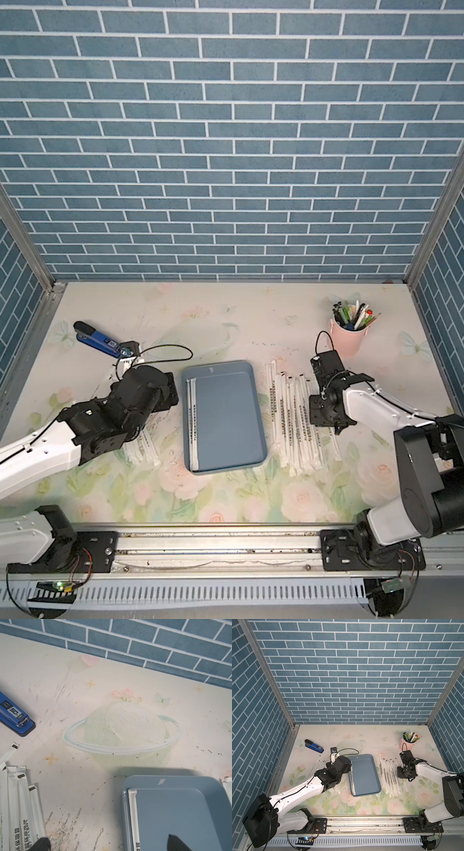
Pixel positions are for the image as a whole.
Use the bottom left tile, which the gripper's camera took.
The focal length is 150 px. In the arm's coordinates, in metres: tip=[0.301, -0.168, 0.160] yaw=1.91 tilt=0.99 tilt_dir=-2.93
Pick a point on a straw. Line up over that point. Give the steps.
Straw: at (134, 819)
Going straight down, the gripper lands at: (87, 840)
Offset right in the picture ≈ 0.071 m
Offset up in the picture ≈ 0.028 m
Picture right, in the arm's axes = (cos(yaw), sin(yaw)) = (cos(1.91), sin(1.91)) = (-0.333, 0.943)
Picture up, in the arm's axes = (-sin(yaw), cos(yaw)) = (-0.943, -0.333)
Move = offset right × picture right + offset up × picture up = 0.071 × (-0.333, 0.943) + 0.028 × (-0.943, -0.333) = (-0.050, 0.058) m
Target = tip + move = (0.301, -0.168) + (-0.050, 0.058) = (0.251, -0.110) m
Length of the move = √((-0.050)² + 0.058²) = 0.077 m
Lined up before the move (within 0.02 m)? 0.077 ≥ 0.02, so no
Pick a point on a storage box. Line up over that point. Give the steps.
Storage box: at (165, 778)
Going straight down, the gripper lands at: (87, 840)
Offset right in the picture ≈ 0.123 m
Offset up in the picture ≈ 0.087 m
Picture right, in the arm's axes = (cos(yaw), sin(yaw)) = (cos(1.91), sin(1.91)) = (-0.333, 0.943)
Picture up, in the arm's axes = (-sin(yaw), cos(yaw)) = (-0.943, -0.333)
Move = offset right × picture right + offset up × picture up = 0.123 × (-0.333, 0.943) + 0.087 × (-0.943, -0.333) = (-0.123, 0.087) m
Target = tip + move = (0.301, -0.168) + (-0.123, 0.087) = (0.178, -0.081) m
Length of the move = √((-0.123)² + 0.087²) = 0.151 m
Lined up before the move (within 0.02 m)? 0.151 ≥ 0.02, so no
